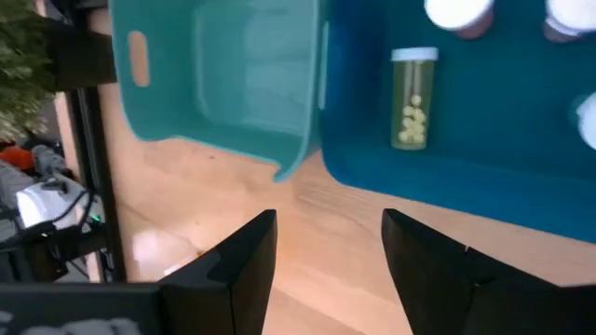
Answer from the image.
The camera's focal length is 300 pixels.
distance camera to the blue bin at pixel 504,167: 18.4 centimetres.
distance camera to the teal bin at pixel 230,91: 29.7 centimetres.
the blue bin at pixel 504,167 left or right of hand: Right.
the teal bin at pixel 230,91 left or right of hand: Left.
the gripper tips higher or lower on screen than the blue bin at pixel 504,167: Lower.
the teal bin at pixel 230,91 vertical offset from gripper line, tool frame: Up 2.3 centimetres.
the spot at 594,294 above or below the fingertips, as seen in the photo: Below.
